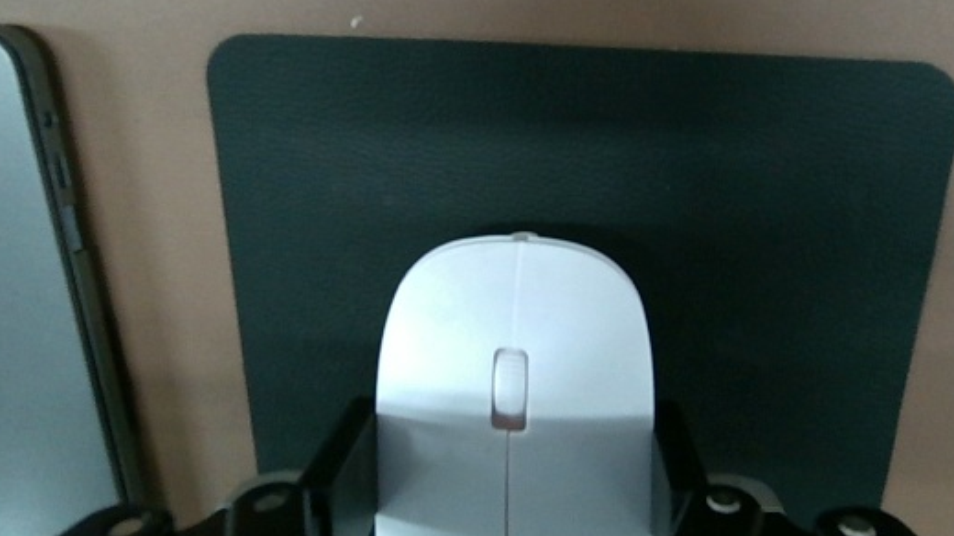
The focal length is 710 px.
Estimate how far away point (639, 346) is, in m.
0.143
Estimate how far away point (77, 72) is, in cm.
16.2
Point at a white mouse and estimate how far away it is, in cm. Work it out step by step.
Pixel: (514, 388)
Endpoints: (377, 416), (652, 416)
Span in the image = 652 − 377 = 275 px
True span ≈ 5.6 cm
Distance = focal length × true span / span in the image = 710 × 5.6 / 275 = 14.5 cm
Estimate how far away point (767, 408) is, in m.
0.171
